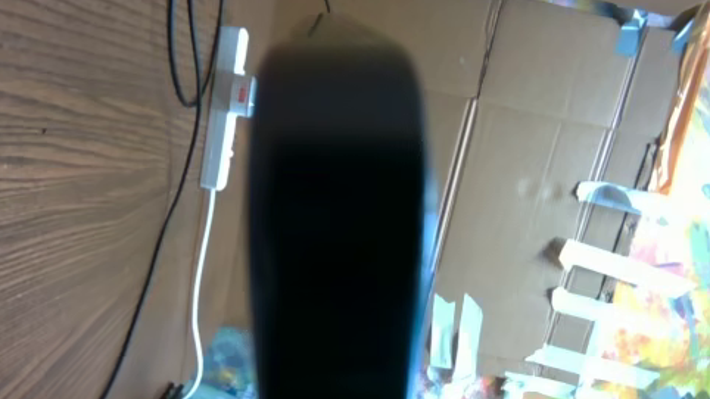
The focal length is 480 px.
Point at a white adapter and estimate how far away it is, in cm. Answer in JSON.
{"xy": [233, 84], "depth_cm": 59.2}
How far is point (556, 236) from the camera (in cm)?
109.4
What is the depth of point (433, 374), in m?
1.166
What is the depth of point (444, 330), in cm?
113.9
